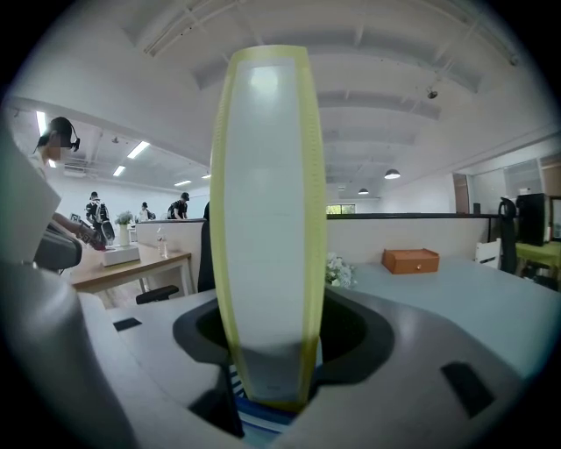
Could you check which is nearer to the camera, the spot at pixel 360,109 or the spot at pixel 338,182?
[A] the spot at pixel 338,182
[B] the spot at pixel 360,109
B

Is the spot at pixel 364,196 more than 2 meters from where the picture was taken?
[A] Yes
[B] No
A

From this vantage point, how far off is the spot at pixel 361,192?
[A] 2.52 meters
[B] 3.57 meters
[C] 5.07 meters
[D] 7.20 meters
C

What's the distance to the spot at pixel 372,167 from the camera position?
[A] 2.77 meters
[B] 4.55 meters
B

